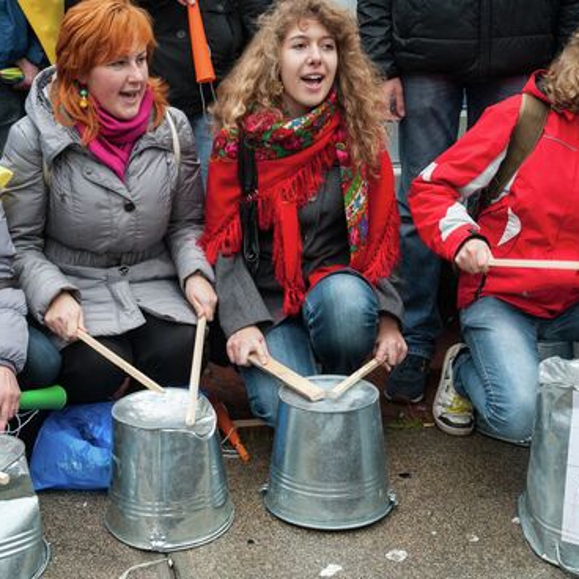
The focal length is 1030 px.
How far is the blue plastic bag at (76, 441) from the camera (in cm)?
293.4
